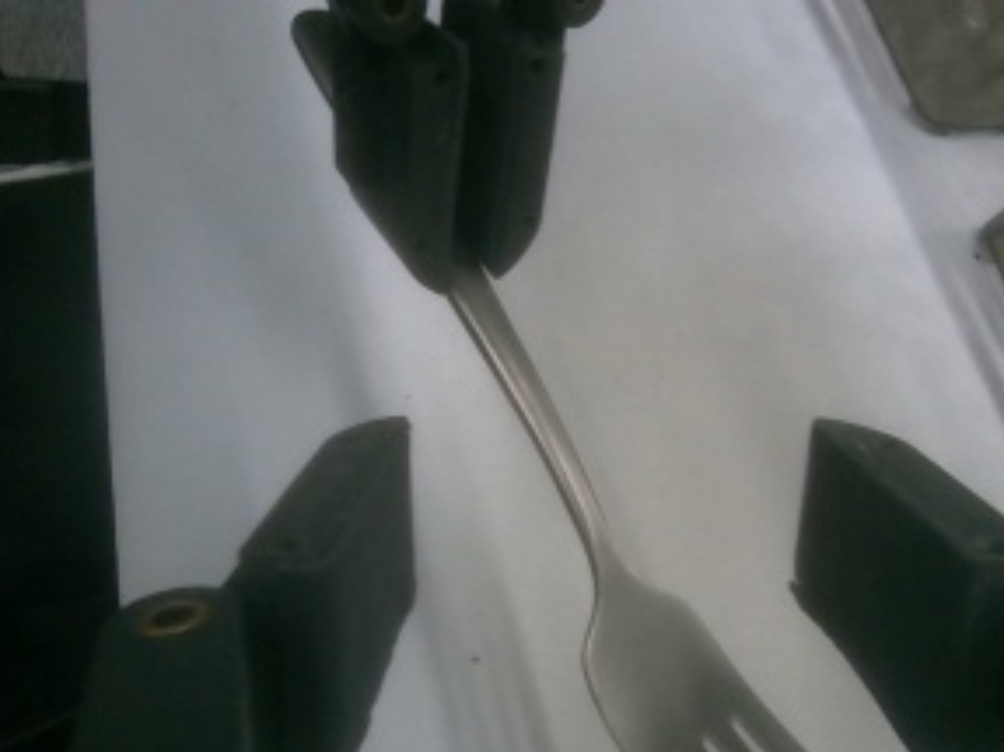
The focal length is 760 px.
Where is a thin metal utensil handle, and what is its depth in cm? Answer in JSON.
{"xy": [474, 299], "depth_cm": 13.7}
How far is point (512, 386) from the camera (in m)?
0.133
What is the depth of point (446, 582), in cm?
17.1
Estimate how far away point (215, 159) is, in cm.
19.9
